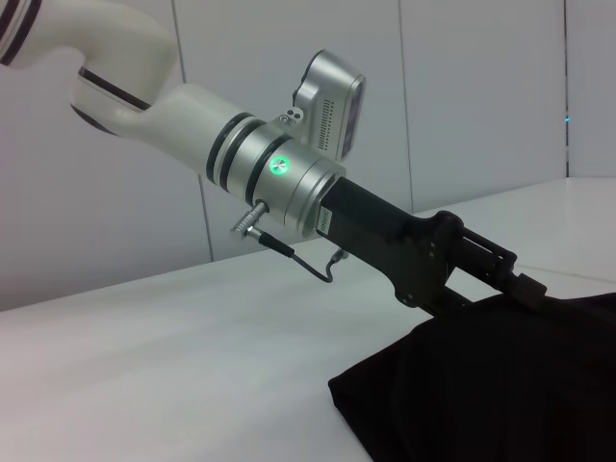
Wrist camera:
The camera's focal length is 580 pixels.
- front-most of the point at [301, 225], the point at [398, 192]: the point at [301, 225]
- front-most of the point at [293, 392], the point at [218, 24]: the point at [293, 392]
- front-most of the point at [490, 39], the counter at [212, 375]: the counter at [212, 375]
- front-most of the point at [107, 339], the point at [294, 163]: the point at [294, 163]
